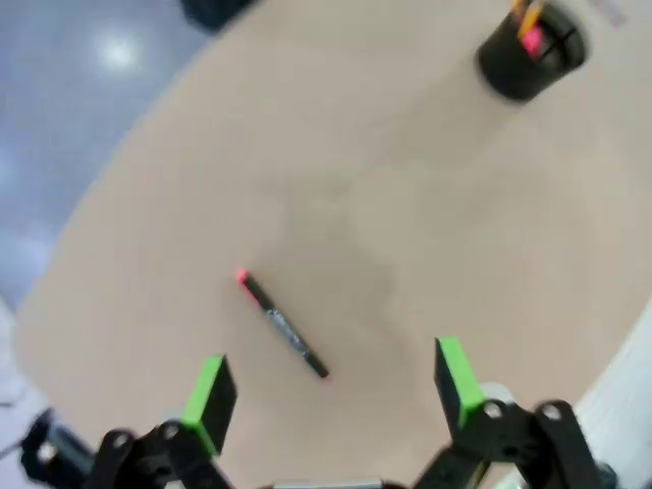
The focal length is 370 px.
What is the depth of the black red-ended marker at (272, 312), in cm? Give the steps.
Physical span ≈ 13.4 cm
Edges: (238, 270), (325, 378)
Apparent span = sqrt((325 - 238)^2 + (378 - 270)^2) = 139 px
Distance = focal length * physical span / apparent span = 370 * 13.4 / 139 = 35.7 cm
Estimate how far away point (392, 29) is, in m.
0.336
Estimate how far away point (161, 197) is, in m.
0.346
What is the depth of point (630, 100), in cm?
33.6
